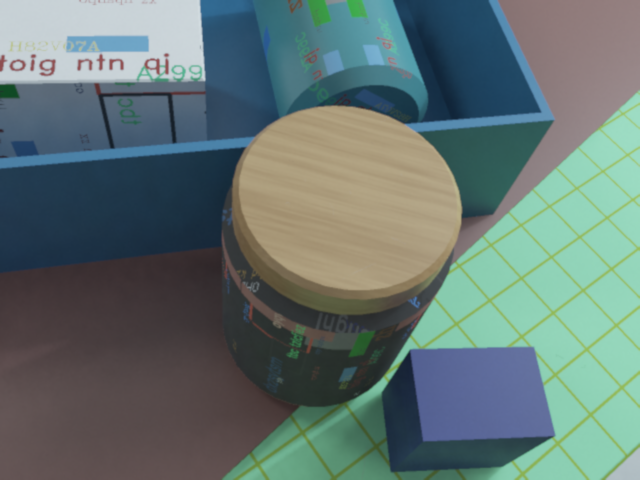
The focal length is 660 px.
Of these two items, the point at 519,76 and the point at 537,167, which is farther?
the point at 537,167

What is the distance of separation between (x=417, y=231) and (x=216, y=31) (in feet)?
0.756

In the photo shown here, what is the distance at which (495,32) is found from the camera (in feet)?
1.025

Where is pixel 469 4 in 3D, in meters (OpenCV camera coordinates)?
(0.075, -0.119, 0.335)

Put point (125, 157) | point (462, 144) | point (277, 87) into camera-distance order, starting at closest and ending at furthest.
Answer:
point (125, 157) < point (462, 144) < point (277, 87)

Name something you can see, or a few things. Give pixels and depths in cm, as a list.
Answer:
- block [465,408]: 23.8 cm

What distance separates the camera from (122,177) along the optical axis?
10.01 inches

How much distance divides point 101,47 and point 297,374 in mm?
150

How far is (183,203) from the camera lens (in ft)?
0.911

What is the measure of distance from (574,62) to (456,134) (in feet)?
0.598

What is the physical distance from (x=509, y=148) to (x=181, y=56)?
14.6 cm

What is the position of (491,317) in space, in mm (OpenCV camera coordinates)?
(82, 37, 318)

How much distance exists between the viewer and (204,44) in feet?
1.235

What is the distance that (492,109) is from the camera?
324mm

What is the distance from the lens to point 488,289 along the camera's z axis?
326 millimetres

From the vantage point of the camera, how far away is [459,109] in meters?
0.360

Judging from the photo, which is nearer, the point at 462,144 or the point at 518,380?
the point at 518,380

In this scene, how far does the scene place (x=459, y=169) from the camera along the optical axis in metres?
0.300
